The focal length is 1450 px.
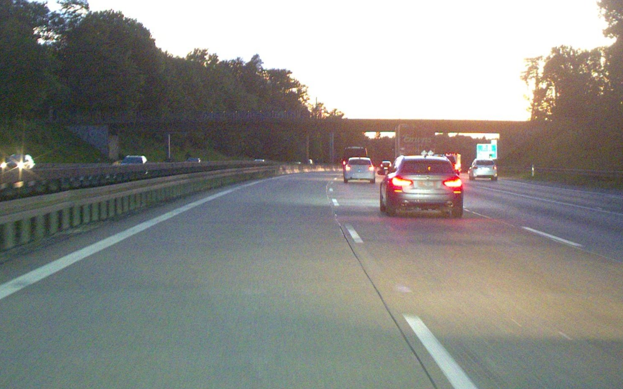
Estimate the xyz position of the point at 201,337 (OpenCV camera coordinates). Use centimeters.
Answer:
(-89, 114, 1166)

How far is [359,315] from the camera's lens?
13456 millimetres

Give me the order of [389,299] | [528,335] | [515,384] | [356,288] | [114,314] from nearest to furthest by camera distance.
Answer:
[515,384]
[528,335]
[114,314]
[389,299]
[356,288]

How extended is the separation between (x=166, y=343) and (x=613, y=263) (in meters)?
10.2

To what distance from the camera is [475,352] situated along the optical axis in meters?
11.0

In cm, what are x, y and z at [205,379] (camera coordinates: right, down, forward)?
(-70, 120, 948)

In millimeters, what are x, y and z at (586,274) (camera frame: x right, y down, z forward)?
(3447, 1005, 18247)

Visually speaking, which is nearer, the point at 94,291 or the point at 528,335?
the point at 528,335

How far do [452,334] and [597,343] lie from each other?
1.19 meters

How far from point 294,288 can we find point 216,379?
614 cm

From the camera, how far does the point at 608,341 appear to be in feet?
38.5

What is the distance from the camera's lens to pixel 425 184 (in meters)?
33.1

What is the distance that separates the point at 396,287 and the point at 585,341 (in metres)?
4.42

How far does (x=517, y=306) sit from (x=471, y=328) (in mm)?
1999

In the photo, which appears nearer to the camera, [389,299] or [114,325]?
[114,325]

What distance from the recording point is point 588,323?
12989 millimetres

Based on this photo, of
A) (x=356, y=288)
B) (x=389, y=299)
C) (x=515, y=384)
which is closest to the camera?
(x=515, y=384)

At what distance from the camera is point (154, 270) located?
1787cm

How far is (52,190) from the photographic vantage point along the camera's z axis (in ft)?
83.0

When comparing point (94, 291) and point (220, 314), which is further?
point (94, 291)

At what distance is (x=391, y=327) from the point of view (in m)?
12.6

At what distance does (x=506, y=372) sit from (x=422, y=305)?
4189 mm

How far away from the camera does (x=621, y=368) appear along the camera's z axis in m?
10.3
